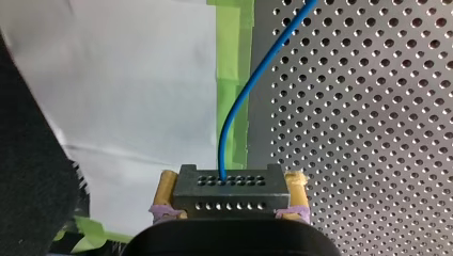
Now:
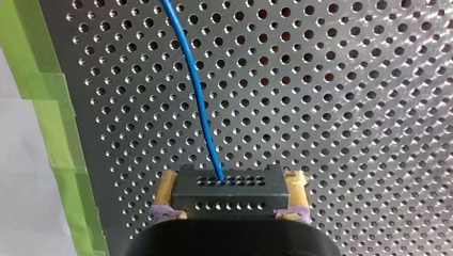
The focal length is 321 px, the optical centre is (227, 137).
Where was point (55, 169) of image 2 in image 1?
[218, 79]
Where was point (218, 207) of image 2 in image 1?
moved
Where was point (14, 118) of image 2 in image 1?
[193, 25]
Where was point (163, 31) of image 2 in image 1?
out of view
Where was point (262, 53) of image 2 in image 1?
out of view
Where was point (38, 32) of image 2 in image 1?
out of view
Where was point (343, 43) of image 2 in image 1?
out of view
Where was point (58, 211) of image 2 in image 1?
[210, 121]
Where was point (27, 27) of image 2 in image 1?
out of view
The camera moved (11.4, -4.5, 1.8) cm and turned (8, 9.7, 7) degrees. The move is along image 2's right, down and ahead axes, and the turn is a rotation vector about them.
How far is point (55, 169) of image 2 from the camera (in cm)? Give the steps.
Same point in image 1: (218, 79)
Lens distortion: small
Corrected for the turn = (218, 79) rotated by (-8, -9.7, -7) degrees = (159, 129)
Parallax in x = 159 - 55 = 104 px
Pixels from centre = 159 - 227 = -68 px
Depth = (focal length × move right - pixels from centre × move ahead) / parallax = (321 × 11.4 - (-68) × 1.8) / 104 = (3659.4 - (-122.4)) / 104 = 3781.8 / 104 = 36.4 cm
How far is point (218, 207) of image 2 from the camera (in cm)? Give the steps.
Same point in image 1: it moved, so can't triangulate
Estimated depth ≈ 11.7 cm
